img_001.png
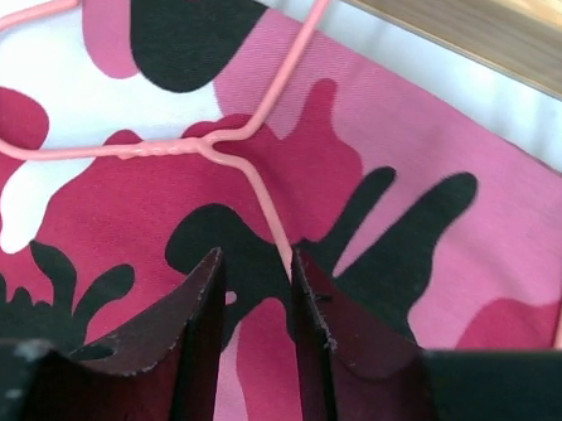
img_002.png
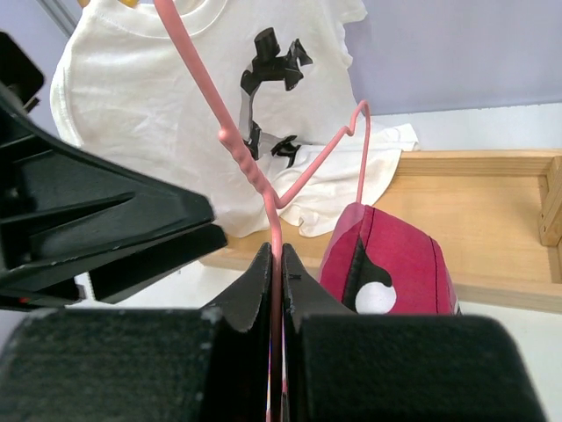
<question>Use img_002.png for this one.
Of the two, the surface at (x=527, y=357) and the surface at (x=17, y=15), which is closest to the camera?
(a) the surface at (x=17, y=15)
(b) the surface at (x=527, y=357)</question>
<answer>(b) the surface at (x=527, y=357)</answer>
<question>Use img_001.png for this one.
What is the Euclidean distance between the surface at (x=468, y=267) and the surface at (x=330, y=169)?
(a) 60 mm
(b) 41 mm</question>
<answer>(a) 60 mm</answer>
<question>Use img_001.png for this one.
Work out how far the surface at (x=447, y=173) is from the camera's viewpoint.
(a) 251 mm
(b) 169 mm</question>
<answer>(b) 169 mm</answer>
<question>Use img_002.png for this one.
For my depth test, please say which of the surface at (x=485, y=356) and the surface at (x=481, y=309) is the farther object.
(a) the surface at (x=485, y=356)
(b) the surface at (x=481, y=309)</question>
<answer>(b) the surface at (x=481, y=309)</answer>
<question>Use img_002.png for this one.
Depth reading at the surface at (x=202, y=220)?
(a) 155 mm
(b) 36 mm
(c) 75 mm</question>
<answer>(a) 155 mm</answer>
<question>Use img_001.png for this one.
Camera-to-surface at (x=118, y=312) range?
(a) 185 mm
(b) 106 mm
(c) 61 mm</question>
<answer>(a) 185 mm</answer>
